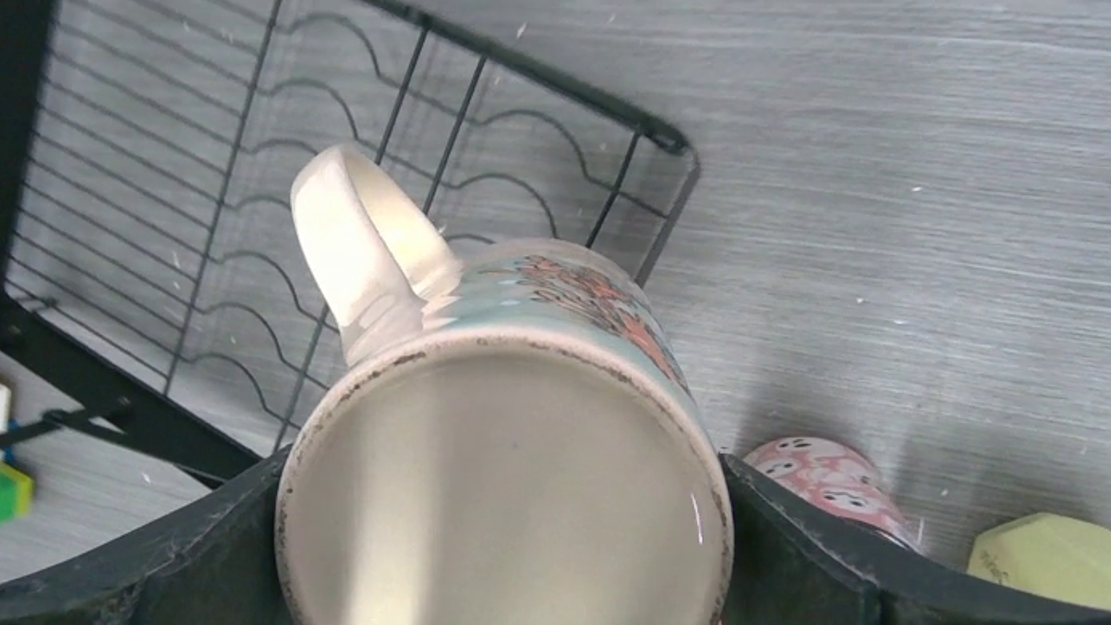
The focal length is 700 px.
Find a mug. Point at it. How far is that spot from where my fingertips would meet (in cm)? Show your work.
Where the fingertips would meet: pixel (514, 464), depth ≈ 14.9 cm
Mug: pixel (505, 536), depth ≈ 10.7 cm
Ahead = object depth - fingertip depth = 10.7 - 14.9 = -4.2 cm
Right of the fingertips ≈ 0.0 cm
Down from the fingertips ≈ 0.6 cm
Distance = √(ahead² + right² + down²) = √((-4.2)² + 0.0² + 0.6²) = 4.2 cm
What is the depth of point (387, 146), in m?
0.381
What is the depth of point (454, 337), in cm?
10.1
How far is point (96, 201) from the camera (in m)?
0.447
